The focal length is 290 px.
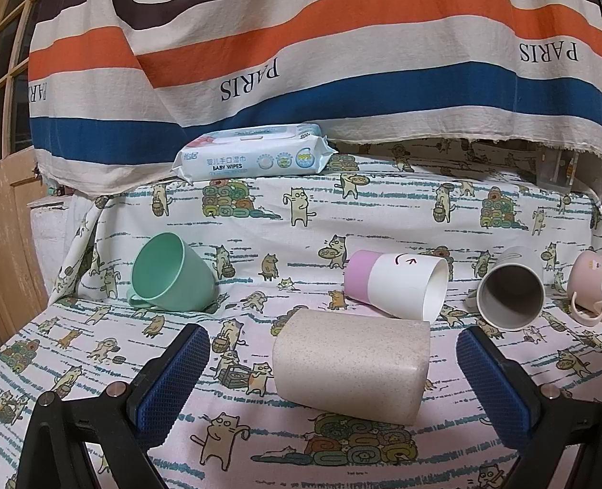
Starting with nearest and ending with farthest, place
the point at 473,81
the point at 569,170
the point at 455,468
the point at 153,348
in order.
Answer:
the point at 455,468
the point at 153,348
the point at 473,81
the point at 569,170

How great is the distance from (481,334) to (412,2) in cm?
45.2

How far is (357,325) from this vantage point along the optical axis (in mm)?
198

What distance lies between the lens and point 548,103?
31.3cm

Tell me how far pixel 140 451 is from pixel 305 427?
0.554ft

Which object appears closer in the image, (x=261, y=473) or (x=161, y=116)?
(x=261, y=473)

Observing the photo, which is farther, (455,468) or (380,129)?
(380,129)

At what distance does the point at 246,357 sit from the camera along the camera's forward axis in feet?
0.879

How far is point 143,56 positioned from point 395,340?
488 millimetres

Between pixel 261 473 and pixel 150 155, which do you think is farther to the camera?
pixel 150 155

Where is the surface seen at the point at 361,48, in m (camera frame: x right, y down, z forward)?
(0.081, -0.284, 0.352)

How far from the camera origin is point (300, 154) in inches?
14.31

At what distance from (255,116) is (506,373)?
0.473m

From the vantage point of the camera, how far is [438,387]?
211 mm

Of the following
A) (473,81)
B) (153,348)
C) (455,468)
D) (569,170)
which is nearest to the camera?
(455,468)

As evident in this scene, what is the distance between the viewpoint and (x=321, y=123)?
1.437 ft

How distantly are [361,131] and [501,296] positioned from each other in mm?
319

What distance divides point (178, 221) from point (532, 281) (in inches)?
19.40

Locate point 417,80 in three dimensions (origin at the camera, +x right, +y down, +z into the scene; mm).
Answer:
(164, -240, 356)

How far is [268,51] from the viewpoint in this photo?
1.294 feet

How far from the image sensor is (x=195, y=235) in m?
0.401

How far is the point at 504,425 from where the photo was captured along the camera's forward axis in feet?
0.192

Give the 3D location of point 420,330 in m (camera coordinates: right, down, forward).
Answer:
(0.081, 0.059, 0.184)
